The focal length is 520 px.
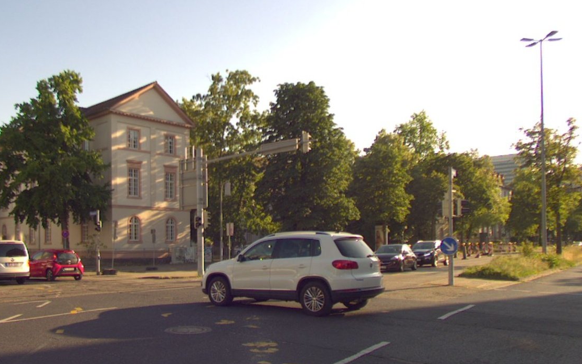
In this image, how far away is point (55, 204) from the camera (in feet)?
121

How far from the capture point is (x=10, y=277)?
742 inches

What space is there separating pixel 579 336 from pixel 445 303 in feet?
13.7

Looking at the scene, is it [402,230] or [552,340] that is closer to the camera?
[552,340]

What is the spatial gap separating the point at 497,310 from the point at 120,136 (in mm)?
37752

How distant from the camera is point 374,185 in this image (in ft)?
194

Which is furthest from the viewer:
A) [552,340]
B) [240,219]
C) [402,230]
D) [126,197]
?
[402,230]

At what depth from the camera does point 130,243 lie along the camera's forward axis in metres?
43.3

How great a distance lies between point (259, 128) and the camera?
52812 mm

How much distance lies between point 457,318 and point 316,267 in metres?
2.74

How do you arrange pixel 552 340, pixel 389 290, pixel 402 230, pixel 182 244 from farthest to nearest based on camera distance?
pixel 402 230 → pixel 182 244 → pixel 389 290 → pixel 552 340

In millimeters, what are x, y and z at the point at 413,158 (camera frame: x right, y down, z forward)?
(16876, -3048, 77645)

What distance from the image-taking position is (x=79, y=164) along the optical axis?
125 feet

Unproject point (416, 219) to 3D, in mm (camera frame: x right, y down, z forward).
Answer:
(16347, 4972, 72546)

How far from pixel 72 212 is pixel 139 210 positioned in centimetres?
710

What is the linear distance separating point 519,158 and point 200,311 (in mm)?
36391

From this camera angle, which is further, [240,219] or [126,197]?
[240,219]

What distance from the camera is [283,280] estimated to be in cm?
1079

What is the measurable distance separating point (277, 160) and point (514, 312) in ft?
127

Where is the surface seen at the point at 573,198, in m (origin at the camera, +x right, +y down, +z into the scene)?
(19.52, 1.30, 40.11)

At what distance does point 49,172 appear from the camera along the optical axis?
35739 mm

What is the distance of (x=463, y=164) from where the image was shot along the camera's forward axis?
78.1 meters

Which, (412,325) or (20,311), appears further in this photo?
(20,311)
